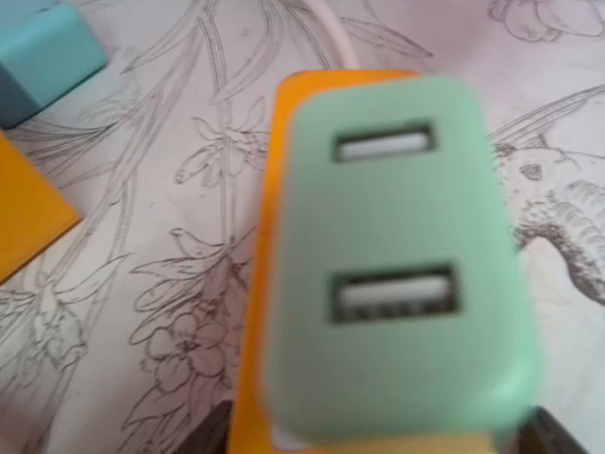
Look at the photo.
the spot at (124,400) depth value (inches)	4
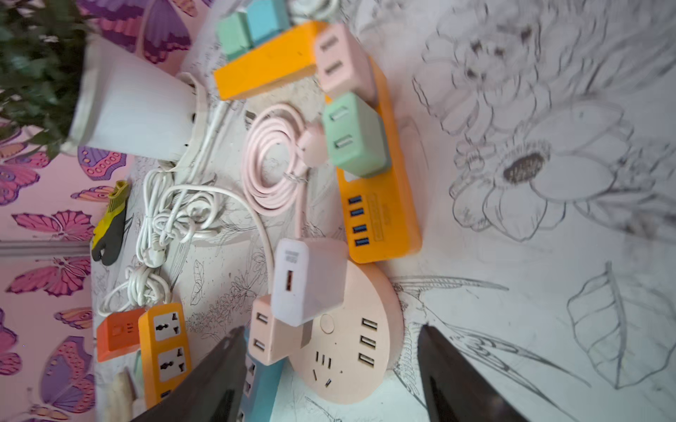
the spot at (498,187) depth value (inches)	6
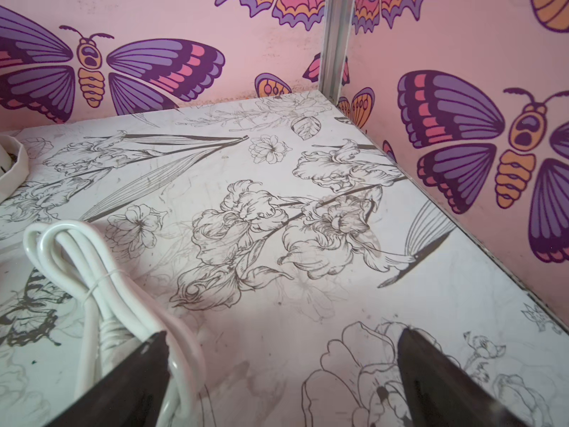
the spot at (486,341) depth value (inches)	7
